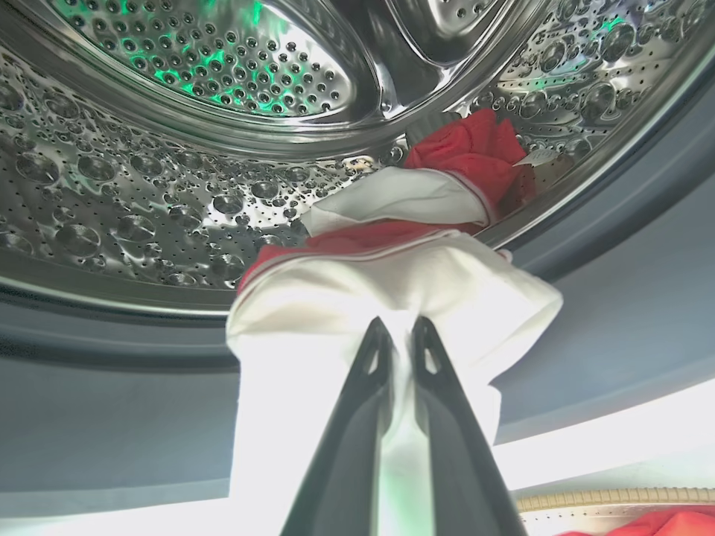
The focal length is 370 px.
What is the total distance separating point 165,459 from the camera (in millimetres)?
144

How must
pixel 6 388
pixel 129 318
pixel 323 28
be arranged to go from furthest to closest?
pixel 323 28, pixel 129 318, pixel 6 388

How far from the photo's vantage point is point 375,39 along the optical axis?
346 millimetres

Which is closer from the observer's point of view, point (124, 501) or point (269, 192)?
point (124, 501)

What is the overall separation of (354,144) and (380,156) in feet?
0.11

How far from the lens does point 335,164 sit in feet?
1.32

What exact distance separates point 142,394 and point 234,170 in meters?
0.27

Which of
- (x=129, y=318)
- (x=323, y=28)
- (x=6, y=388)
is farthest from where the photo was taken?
(x=323, y=28)

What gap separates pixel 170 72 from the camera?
372mm

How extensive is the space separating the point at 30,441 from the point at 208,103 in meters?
0.35

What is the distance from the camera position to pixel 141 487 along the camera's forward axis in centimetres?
13.6

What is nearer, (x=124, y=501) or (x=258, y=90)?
(x=124, y=501)

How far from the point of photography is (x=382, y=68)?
0.37 m

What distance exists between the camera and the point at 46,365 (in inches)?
6.09

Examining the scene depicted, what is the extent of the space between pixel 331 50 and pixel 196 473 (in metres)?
0.35

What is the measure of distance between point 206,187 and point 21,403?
0.26 m

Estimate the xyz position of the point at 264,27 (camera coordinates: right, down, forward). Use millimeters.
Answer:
(-82, -214, 338)

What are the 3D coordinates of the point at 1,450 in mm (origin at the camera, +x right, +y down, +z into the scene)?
(-119, 61, 124)

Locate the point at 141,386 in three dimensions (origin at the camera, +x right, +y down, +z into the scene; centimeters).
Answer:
(-9.3, 5.2, 16.4)

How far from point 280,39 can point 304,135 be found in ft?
0.31

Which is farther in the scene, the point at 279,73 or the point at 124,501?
the point at 279,73

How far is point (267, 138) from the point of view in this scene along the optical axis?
42.0cm

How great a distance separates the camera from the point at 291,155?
16.00 inches
